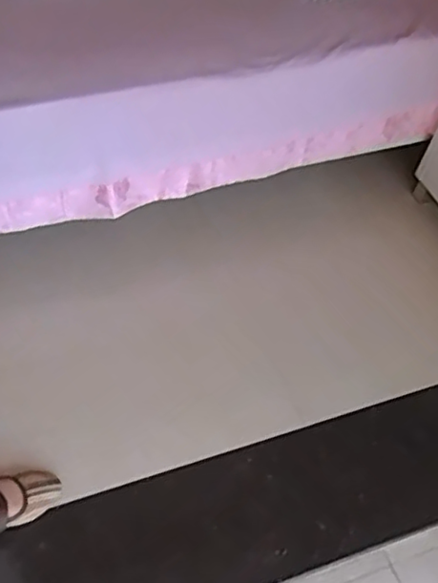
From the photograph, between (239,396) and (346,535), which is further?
(239,396)

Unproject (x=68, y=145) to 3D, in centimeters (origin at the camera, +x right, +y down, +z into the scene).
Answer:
(-31.6, -30.6, 133.6)

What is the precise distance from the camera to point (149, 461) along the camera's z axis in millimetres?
1283

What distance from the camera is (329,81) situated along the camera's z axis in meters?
1.426

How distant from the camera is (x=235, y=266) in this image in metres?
1.707

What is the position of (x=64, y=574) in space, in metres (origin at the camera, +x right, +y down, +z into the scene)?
(-0.264, 0.482, 1.124)

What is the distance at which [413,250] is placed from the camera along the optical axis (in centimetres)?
171.3

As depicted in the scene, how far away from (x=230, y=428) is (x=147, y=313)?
322 millimetres

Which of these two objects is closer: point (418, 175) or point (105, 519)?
point (105, 519)

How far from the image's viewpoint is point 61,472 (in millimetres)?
1218

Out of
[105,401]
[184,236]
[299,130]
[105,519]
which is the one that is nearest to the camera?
[105,519]

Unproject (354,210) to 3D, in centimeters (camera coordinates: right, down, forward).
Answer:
(36.3, -22.0, 177.5)

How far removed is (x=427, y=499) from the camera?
4.413 feet

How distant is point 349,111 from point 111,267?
65.3 cm

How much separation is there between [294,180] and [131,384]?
76.3cm

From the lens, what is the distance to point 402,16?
1.443 meters

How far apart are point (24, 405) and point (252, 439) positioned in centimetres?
46.2

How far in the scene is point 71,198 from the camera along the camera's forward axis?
1365mm

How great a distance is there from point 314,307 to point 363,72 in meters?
0.615

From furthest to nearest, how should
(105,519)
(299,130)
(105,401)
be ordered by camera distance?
(299,130)
(105,401)
(105,519)

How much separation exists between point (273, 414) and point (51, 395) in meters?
0.461

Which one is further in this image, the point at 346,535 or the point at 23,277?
the point at 23,277

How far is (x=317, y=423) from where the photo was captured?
1390mm
